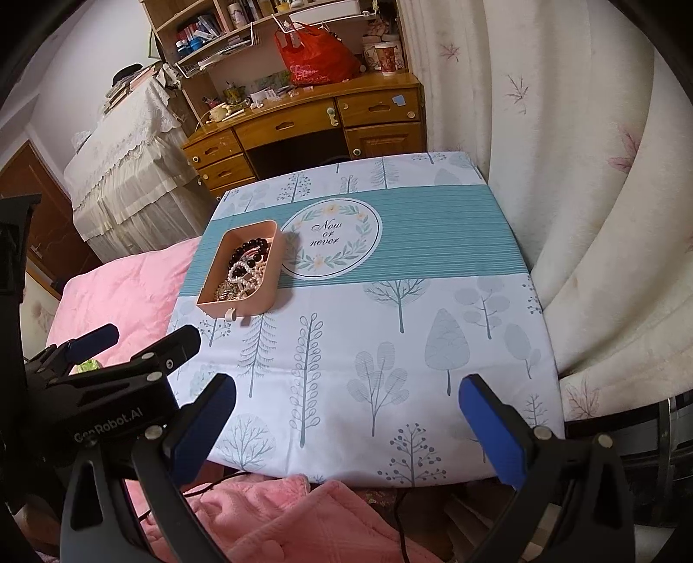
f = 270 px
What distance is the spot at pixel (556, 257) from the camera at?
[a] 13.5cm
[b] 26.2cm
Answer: b
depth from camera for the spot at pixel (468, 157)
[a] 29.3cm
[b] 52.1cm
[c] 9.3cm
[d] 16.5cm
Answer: b
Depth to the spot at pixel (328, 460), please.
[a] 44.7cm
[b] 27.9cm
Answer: b
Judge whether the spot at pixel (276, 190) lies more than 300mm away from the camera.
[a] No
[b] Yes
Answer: b
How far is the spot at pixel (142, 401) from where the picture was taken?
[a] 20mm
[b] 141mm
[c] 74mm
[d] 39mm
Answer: c
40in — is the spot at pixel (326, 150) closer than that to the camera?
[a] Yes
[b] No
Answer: b
